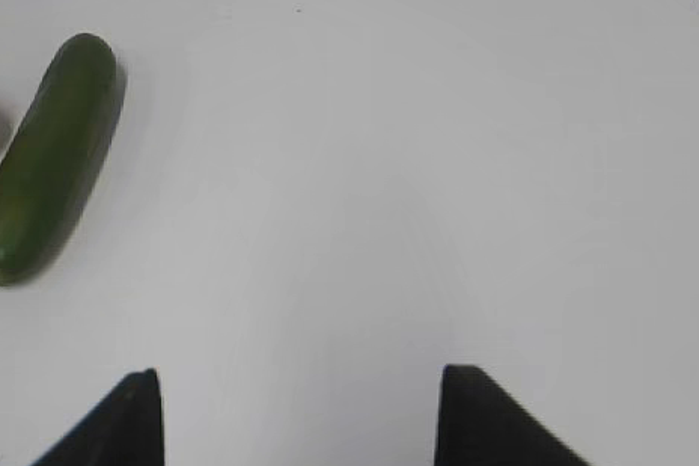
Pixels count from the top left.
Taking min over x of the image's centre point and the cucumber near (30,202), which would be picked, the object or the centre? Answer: the object
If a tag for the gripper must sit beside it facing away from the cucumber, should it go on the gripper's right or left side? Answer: right
